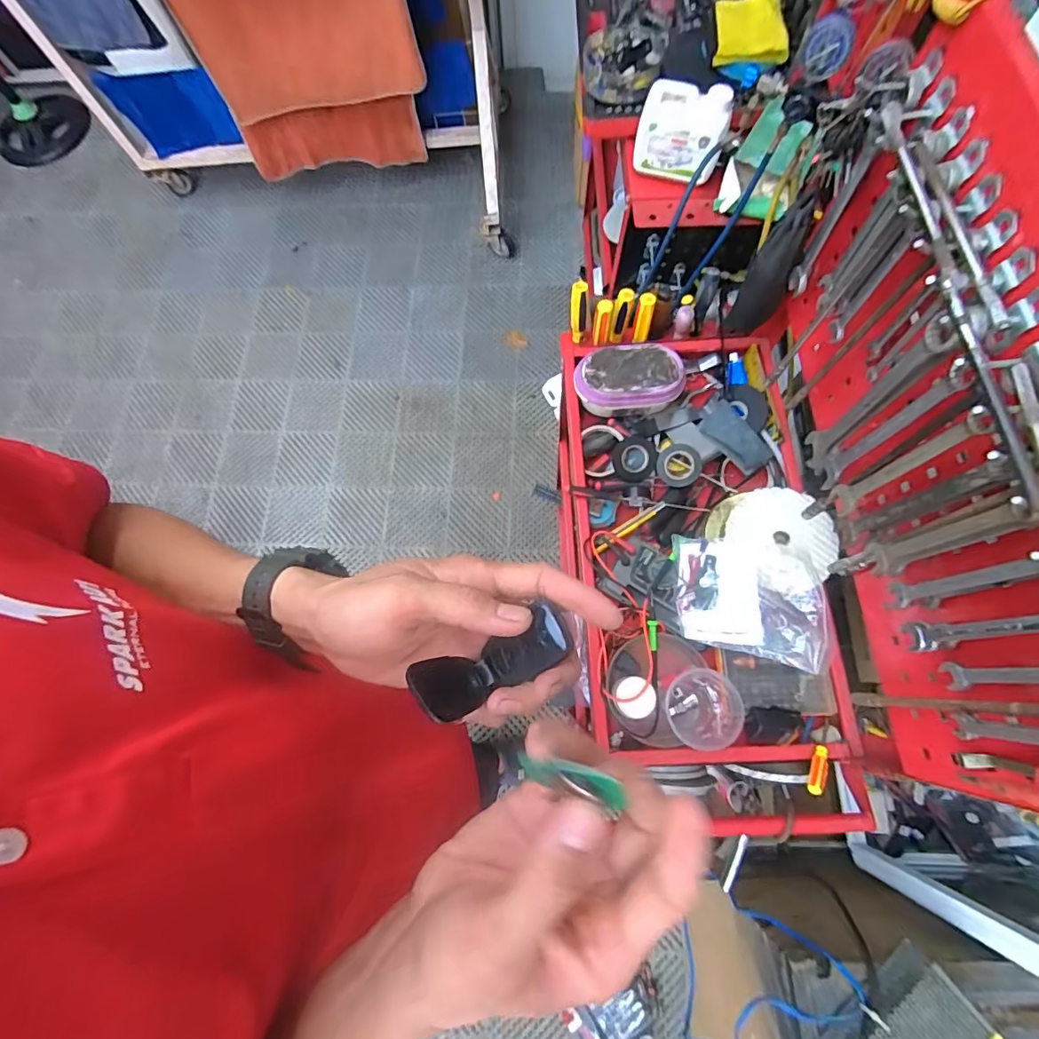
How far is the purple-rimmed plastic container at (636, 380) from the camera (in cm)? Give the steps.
Edge pixels: (573, 384), (686, 376)
Real size ≈ 19.0 cm
Apparent size = √((686 − 573)² + (384 − 376)²) = 113 px
Focal length ≈ 500 px
Distance = focal length × real size ÷ apparent size = 500 × 19.0 ÷ 113 = 84.1 cm
